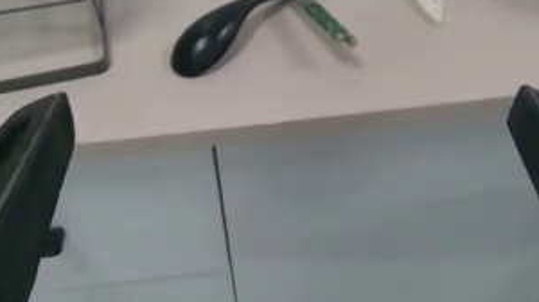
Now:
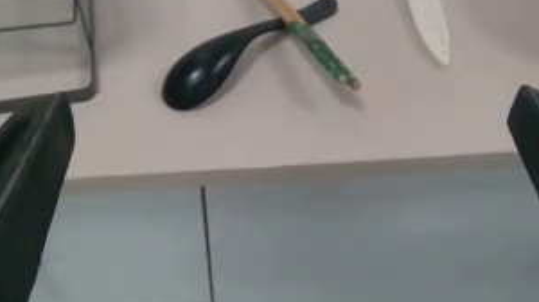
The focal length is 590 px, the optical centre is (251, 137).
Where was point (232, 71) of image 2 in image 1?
[236, 38]
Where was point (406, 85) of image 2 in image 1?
[402, 42]
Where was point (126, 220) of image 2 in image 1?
[144, 185]
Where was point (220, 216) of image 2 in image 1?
[232, 177]
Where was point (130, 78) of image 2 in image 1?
[140, 50]
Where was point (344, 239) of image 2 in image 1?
[352, 197]
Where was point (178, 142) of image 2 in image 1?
[188, 104]
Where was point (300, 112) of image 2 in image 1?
[302, 71]
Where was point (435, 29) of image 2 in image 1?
out of view
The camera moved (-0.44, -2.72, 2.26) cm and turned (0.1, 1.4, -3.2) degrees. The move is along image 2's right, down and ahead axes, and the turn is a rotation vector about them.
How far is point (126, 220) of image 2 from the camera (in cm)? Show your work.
Same point in image 1: (144, 185)
Lens distortion: small
Corrected for the turn = (144, 185) rotated by (-0.1, -1.4, 3.2) degrees = (126, 180)
Shift in y = 180 − 220 = -40 px
Pixels from centre = 180 − 137 = 43 px
Depth = (focal length × move down − pixels from centre × move ahead) ÷ shift = (590 × (-2.72) − 43 × 2.26) ÷ (-40) = (-1604.8 − 97.18) ÷ (-40) = -1701.98 ÷ (-40) = 42.5 cm
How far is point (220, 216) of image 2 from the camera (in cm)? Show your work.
Same point in image 1: (232, 177)
Lens distortion: small
Corrected for the turn = (232, 177) rotated by (-0.1, -1.4, 3.2) degrees = (215, 177)
Shift in y = 177 − 216 = -39 px
Pixels from centre = 177 − 137 = 40 px
Depth = (focal length × move down − pixels from centre × move ahead) ÷ shift = (590 × (-2.72) − 40 × 2.26) ÷ (-39) = (-1604.8 − 90.4) ÷ (-39) = -1695.2 ÷ (-39) = 43.5 cm
